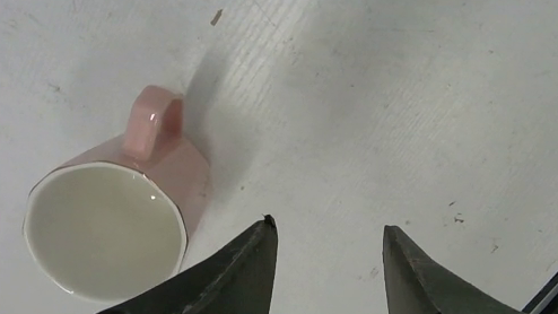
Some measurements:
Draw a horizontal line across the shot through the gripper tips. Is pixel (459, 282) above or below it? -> In the shot, pixel (459, 282) is below the gripper tips.
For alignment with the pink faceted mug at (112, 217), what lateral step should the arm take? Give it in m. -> I'd say 0.118 m to the left.
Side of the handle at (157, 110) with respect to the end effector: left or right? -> Pretty sure it's left.
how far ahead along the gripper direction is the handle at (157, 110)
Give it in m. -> I'd say 0.085 m.
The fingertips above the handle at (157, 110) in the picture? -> No.
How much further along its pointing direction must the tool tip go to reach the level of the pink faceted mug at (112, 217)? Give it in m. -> Around 0.051 m forward.
